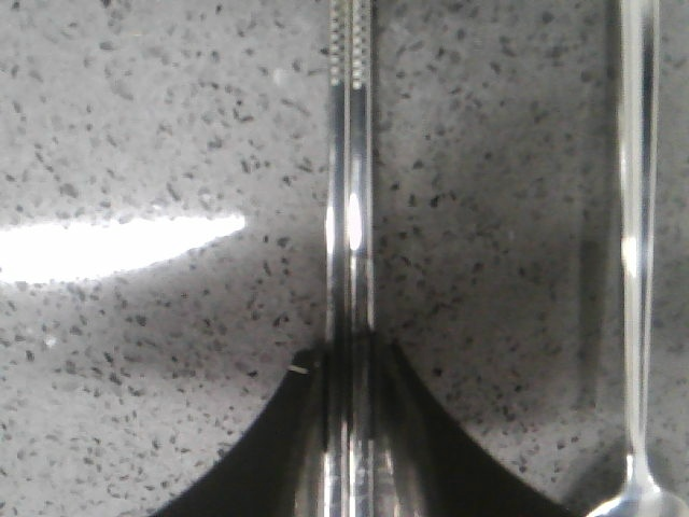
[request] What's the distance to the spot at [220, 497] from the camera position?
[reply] Somewhere near 6.5 cm.
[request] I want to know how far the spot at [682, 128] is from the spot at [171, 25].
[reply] approx 10.7 cm
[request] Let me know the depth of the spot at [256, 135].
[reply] The camera is 10.8 cm from the spot at [256, 135].
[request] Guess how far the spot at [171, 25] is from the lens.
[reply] Estimated at 10.2 cm.
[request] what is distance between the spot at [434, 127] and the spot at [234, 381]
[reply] Roughly 7.2 cm in a straight line.
